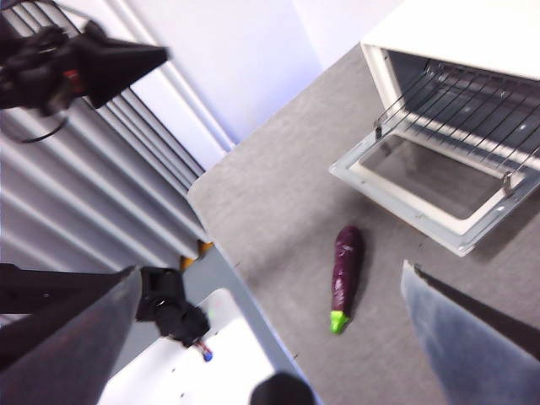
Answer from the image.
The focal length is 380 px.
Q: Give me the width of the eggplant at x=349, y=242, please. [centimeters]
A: 4.0 cm
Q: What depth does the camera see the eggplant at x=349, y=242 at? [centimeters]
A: 58.1 cm
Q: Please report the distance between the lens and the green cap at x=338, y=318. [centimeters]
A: 53.3 cm
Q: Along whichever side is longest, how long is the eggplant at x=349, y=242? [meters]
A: 0.156 m
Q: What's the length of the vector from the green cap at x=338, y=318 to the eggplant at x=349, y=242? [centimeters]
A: 11.4 cm
